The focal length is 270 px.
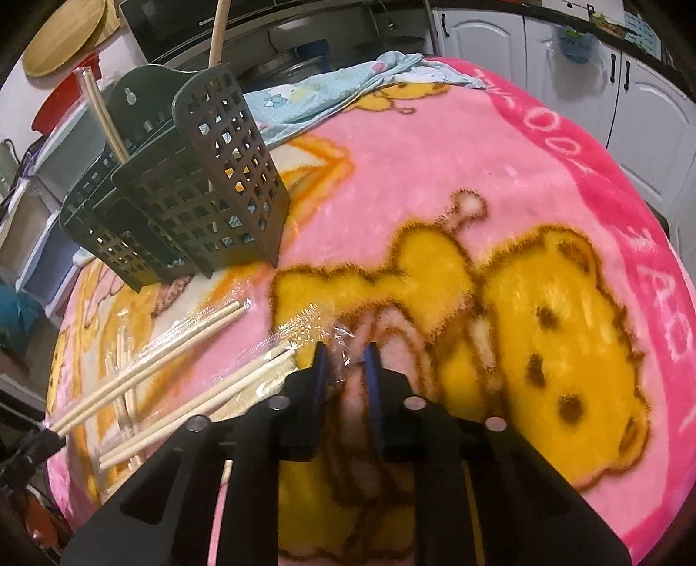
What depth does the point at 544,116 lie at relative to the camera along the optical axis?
177 millimetres

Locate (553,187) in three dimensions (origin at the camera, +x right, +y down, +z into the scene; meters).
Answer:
(0.150, -0.071, 0.140)

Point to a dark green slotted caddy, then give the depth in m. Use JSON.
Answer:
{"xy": [187, 196], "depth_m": 0.121}

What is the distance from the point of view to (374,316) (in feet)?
0.434

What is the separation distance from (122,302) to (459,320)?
30.6 centimetres

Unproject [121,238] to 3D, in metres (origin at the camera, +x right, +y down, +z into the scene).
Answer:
(-0.167, -0.035, 0.144)

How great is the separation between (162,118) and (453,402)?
255 millimetres

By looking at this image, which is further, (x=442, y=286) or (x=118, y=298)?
(x=118, y=298)

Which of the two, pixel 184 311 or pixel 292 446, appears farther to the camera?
pixel 184 311

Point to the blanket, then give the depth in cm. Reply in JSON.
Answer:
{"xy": [544, 305], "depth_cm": 10.8}

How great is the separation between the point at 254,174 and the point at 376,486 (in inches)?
7.06

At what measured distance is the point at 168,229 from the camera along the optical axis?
0.467ft

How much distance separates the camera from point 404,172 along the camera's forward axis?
0.602 ft

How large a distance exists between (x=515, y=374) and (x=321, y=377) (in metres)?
0.086

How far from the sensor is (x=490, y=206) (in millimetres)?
147

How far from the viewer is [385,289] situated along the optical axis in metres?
0.139

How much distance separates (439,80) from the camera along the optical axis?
272 mm

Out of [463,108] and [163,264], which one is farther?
[463,108]

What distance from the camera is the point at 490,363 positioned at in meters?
0.104

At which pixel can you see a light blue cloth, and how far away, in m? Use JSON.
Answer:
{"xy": [331, 92], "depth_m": 0.282}
